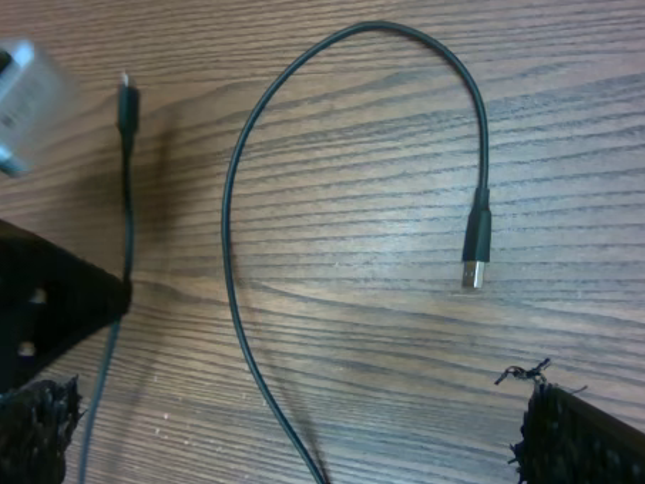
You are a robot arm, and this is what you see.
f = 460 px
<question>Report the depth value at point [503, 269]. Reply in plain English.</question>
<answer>Along the camera's viewing axis, point [503, 269] is 23.1cm out.</answer>
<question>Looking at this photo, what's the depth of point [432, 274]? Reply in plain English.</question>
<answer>In camera coordinates, point [432, 274] has a depth of 23.9cm.</answer>
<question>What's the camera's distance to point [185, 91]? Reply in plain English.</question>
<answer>The photo places point [185, 91] at a depth of 28.5cm.</answer>
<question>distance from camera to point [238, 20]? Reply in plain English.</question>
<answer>From where the picture was taken, point [238, 20] is about 28.0cm away.</answer>
